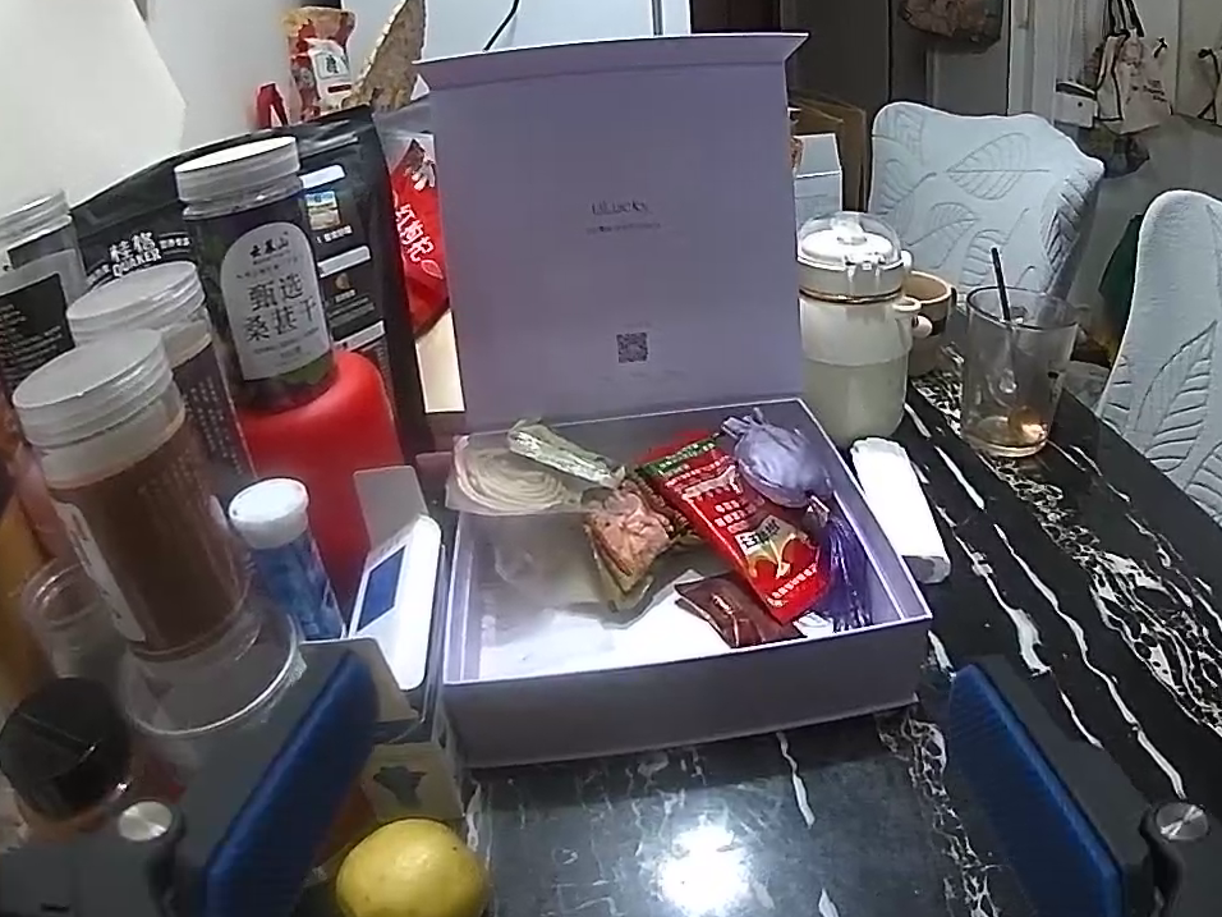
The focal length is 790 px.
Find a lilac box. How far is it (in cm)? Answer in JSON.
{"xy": [612, 186], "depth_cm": 46.8}
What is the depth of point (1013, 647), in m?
0.388
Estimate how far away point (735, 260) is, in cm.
49.0
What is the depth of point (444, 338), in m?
0.576
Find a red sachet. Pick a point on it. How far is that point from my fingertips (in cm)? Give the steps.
Where the fingertips would meet: pixel (653, 644), depth ≈ 13.1 cm
Red sachet: pixel (698, 473), depth ≈ 46.6 cm
Forward = object depth - fingertip depth = 46.6 - 13.1 = 33.5 cm
Right of the fingertips ≈ 2.6 cm
Down from the fingertips ≈ -1.5 cm
Straight-line distance = √(forward² + right² + down²) = √(33.5² + 2.6² + (-1.5)²) = 33.6 cm
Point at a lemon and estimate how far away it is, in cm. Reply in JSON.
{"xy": [414, 889], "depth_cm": 24.0}
